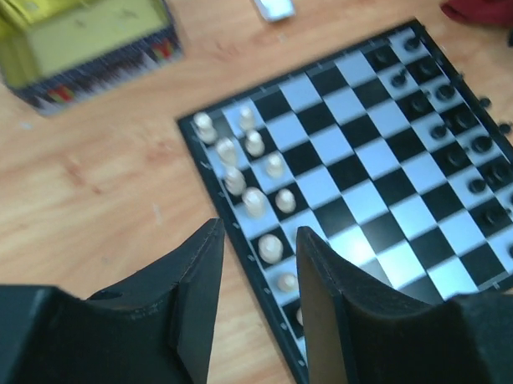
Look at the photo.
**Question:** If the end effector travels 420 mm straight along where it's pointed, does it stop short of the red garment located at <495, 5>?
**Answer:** no

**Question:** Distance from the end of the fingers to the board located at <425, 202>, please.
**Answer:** 23.7 cm

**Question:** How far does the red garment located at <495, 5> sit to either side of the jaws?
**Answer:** right 24.3 cm

